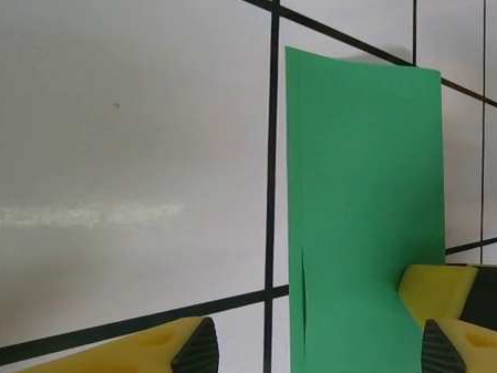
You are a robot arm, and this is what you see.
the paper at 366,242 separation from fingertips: 10 centimetres
